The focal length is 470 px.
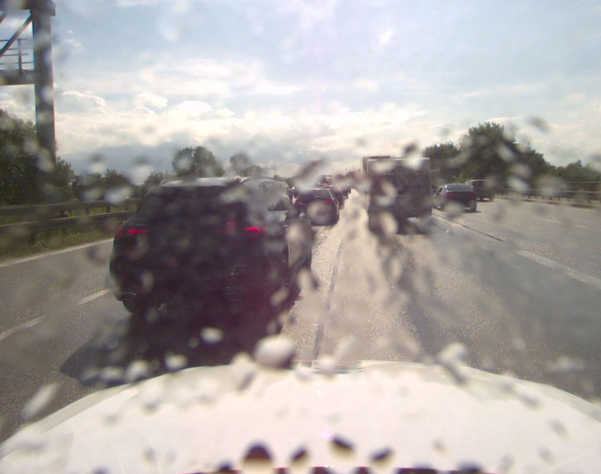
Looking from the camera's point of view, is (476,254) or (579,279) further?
(476,254)

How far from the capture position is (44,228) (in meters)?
13.1

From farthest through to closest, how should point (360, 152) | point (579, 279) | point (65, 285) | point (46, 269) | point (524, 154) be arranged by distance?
point (524, 154) > point (360, 152) > point (46, 269) > point (65, 285) > point (579, 279)

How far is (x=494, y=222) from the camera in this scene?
16.6 meters

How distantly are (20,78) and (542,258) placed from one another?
15.5m

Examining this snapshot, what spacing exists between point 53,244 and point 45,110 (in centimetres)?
469

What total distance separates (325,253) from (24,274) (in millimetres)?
5860

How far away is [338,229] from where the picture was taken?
15.8 meters

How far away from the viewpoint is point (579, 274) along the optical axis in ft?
23.9

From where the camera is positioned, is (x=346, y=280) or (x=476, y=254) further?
(x=476, y=254)

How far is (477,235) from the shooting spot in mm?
12701

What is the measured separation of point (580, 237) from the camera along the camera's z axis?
11653mm

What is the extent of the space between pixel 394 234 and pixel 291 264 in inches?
379

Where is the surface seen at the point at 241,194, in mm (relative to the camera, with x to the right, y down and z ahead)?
(-628, -484, 5197)

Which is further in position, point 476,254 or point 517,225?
point 517,225

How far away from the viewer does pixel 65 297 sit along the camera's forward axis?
22.5 feet

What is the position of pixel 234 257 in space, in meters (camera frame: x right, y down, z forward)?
(-0.64, 0.18, 4.74)

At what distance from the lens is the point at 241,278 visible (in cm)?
477

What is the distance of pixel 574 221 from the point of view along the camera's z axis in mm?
15972

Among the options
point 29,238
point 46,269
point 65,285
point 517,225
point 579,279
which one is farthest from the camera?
point 517,225

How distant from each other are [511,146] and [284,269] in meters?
58.9

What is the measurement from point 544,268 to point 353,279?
3232mm

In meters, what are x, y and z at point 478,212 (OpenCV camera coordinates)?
(8.65, -1.23, 22.41)
